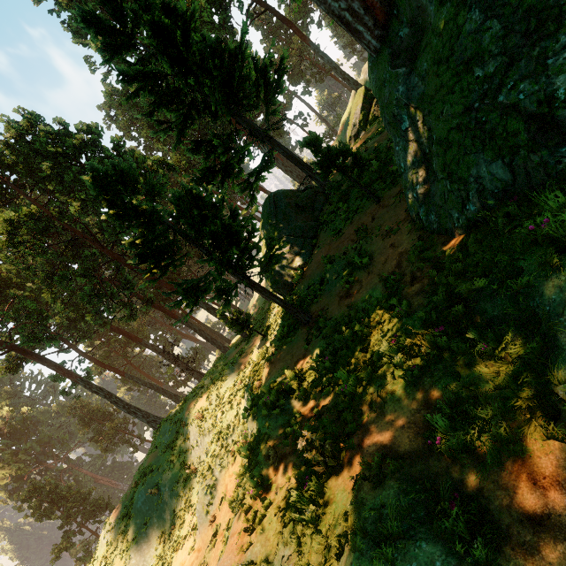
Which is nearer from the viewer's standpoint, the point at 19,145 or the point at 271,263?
the point at 271,263

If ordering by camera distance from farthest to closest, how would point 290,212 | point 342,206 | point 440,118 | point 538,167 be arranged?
point 290,212 > point 342,206 > point 440,118 > point 538,167

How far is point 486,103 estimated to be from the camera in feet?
15.4

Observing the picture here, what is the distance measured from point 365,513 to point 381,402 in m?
1.86

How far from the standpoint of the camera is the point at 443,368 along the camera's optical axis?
4625mm

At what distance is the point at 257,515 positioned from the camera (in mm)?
6074

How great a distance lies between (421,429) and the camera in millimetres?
4293

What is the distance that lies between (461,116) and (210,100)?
12270mm

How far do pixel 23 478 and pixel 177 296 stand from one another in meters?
61.2

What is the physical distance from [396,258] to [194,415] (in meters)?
18.6

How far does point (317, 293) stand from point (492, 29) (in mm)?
8238

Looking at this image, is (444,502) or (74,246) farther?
(74,246)

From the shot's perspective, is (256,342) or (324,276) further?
(256,342)

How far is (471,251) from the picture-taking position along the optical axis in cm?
496

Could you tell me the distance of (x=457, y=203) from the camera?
5.76m

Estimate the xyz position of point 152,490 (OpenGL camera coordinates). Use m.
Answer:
(-8.74, -13.89, -18.95)

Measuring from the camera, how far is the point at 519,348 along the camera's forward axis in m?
3.55

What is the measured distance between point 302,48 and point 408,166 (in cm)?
6478

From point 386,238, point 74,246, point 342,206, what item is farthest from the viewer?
point 74,246

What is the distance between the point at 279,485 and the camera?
6164mm

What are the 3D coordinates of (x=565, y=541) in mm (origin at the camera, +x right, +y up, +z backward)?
(2377, -2176, -2381)

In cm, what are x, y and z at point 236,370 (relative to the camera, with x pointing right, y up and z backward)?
(-338, -640, -2058)

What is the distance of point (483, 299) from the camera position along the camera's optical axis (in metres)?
4.32
